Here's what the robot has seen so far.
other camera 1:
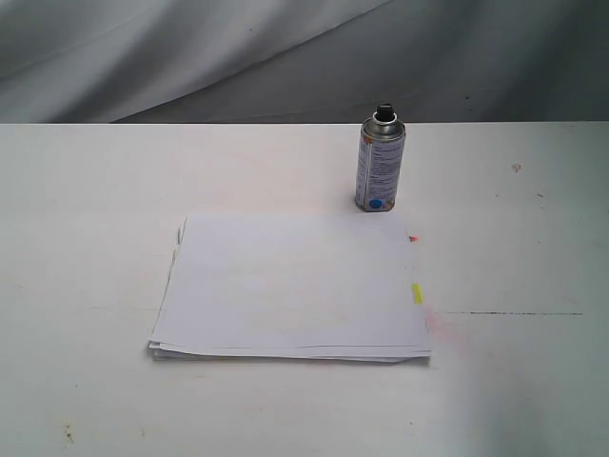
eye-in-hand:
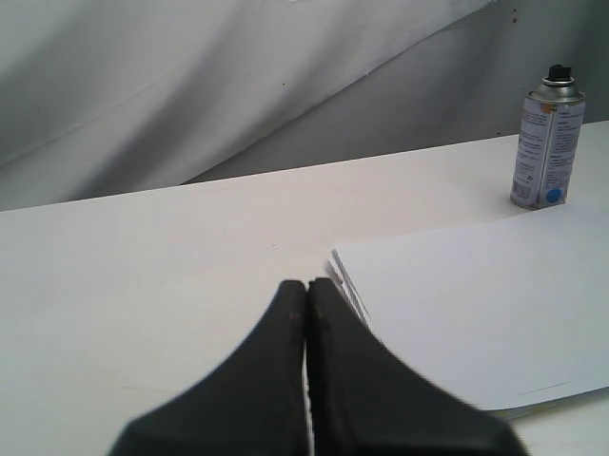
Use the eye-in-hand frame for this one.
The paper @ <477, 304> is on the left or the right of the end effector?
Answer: right
